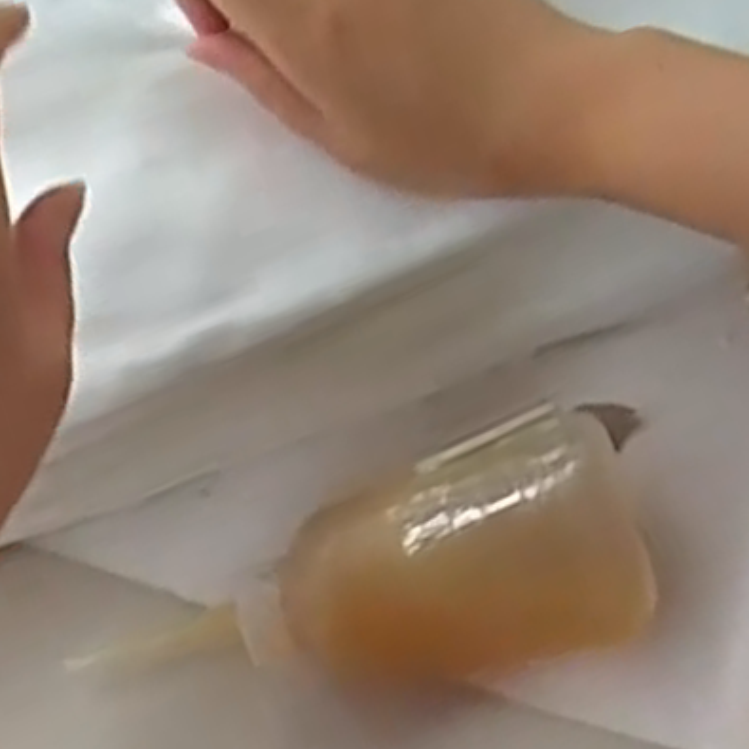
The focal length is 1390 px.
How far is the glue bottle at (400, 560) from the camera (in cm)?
40.9
